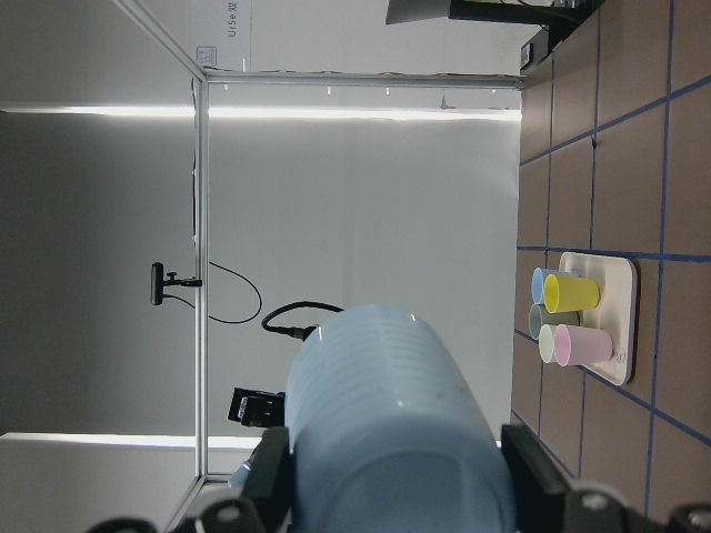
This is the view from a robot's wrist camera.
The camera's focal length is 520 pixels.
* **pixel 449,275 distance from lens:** 262 cm
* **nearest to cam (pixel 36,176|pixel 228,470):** Pixel 228,470
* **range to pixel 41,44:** 260 cm
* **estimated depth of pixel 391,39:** 254 cm
